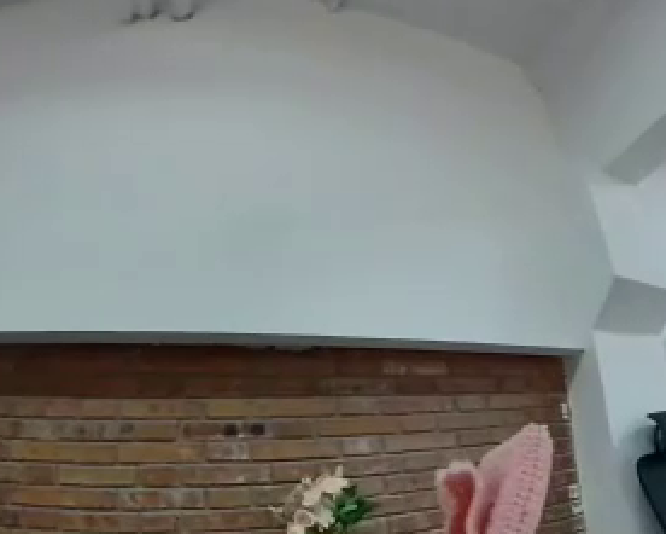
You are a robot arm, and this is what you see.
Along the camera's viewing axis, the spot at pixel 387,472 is 36.6 inches out.
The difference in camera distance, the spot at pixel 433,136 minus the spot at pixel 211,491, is 21.0 inches.
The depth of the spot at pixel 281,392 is 40.7 inches.
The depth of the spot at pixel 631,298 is 38.6 inches.
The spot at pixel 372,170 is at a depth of 50.6 inches.
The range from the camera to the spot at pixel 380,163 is 51.4 inches.
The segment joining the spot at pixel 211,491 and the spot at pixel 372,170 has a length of 42.4 inches.
